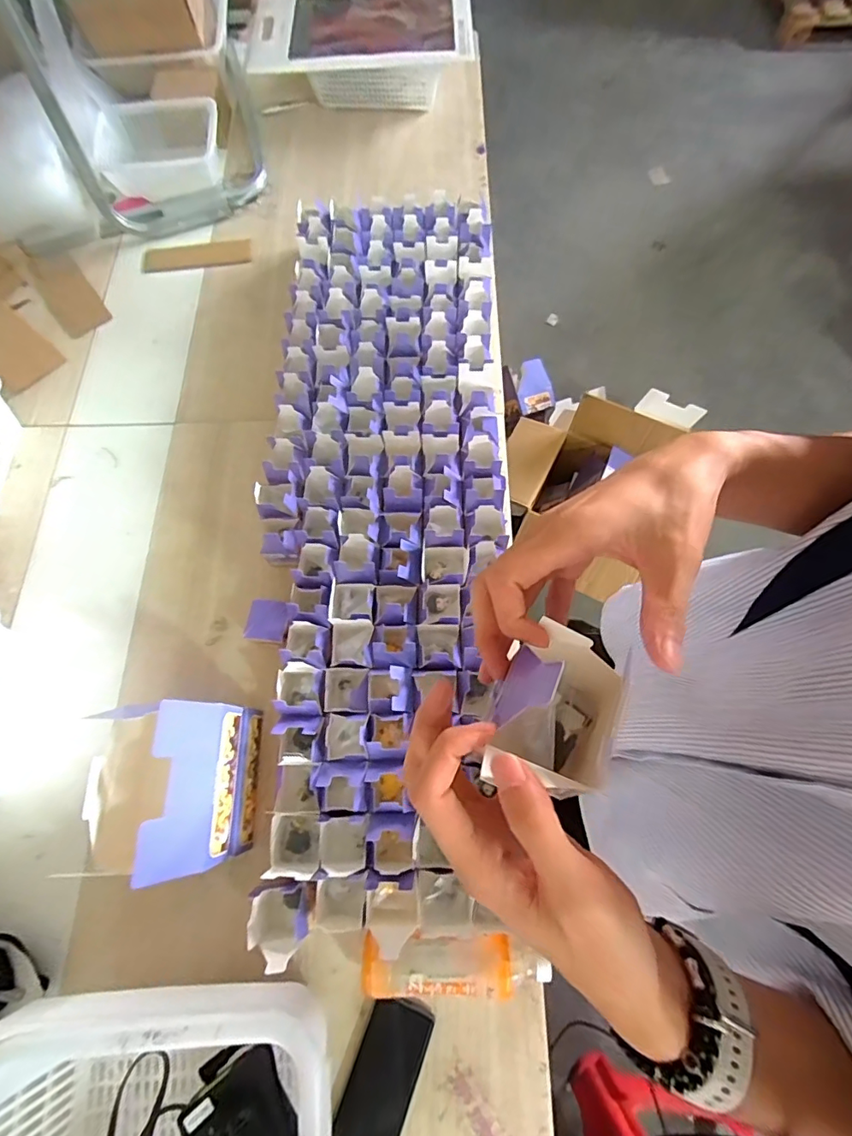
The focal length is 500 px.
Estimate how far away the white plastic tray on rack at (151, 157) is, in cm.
108.0
